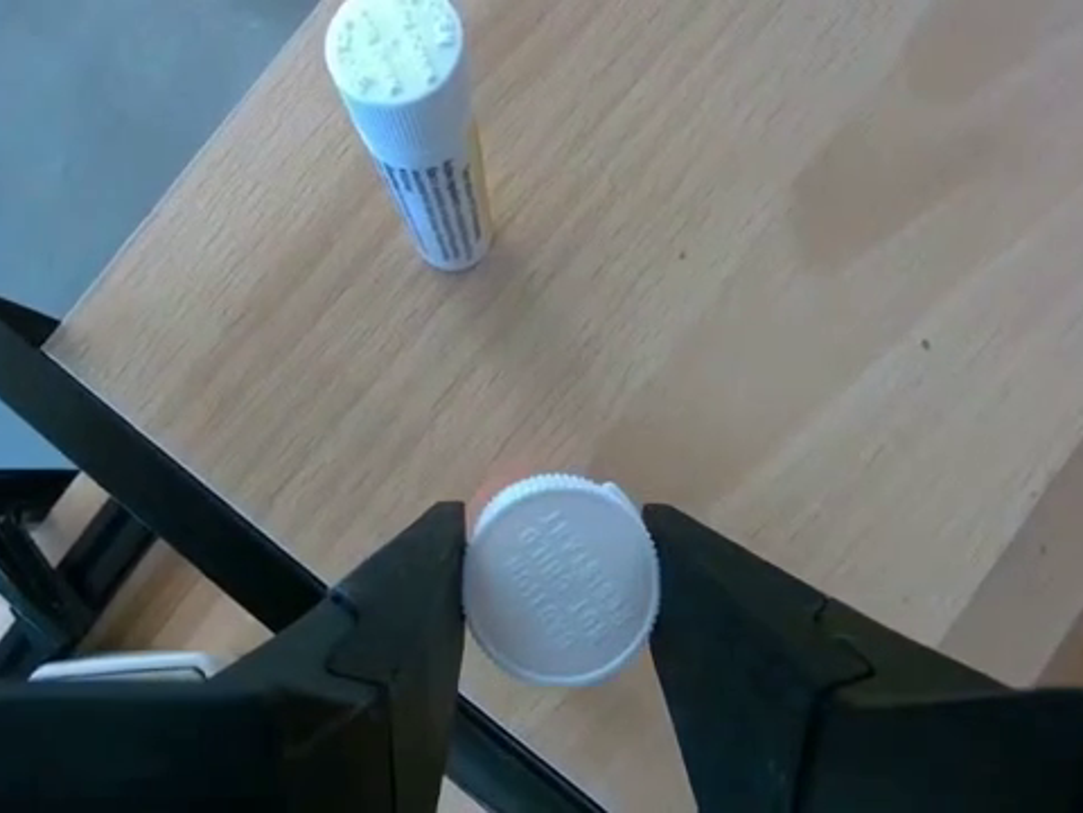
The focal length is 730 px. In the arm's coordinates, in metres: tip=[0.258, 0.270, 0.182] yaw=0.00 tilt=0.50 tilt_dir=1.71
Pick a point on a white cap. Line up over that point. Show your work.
White cap: pixel (556, 581)
Going straight down, the gripper lands at: (566, 540)
Error right in the picture ≈ -0.002 m
Error up in the picture ≈ -0.005 m
Picture right, in the arm's axes = (cos(yaw), sin(yaw)) = (cos(0.00), sin(0.00)) = (1.000, 0.000)
Picture up, in the arm's axes = (-sin(yaw), cos(yaw)) = (0.000, 1.000)
Move = error right × picture right + error up × picture up = -0.002 × (1.000, 0.000) + (-0.005) × (0.000, 1.000) = (-0.002, -0.005) m
New position = tip + move = (0.258, 0.270) + (-0.002, -0.005) = (0.256, 0.265) m
Length of the move = √((-0.002)² + (-0.005)²) = 0.005 m
Lined up before moving (within 0.02 m)? 0.005 < 0.02, so yes
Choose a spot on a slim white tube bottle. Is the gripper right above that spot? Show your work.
Slim white tube bottle: pixel (411, 125)
Going straight down, the gripper lands at: (566, 540)
Error right in the picture ≈ -0.020 m
Error up in the picture ≈ 0.056 m
Picture right, in the arm's axes = (cos(yaw), sin(yaw)) = (cos(0.00), sin(0.00)) = (1.000, 0.000)
Picture up, in the arm's axes = (-sin(yaw), cos(yaw)) = (0.000, 1.000)
Move = error right × picture right + error up × picture up = -0.020 × (1.000, 0.000) + 0.056 × (0.000, 1.000) = (-0.020, 0.056) m
New position = tip + move = (0.258, 0.270) + (-0.020, 0.056) = (0.238, 0.326) m
Length of the move = √((-0.020)² + 0.056²) = 0.059 m
Lined up (within 0.02 m)? 0.059 ≥ 0.02, so no
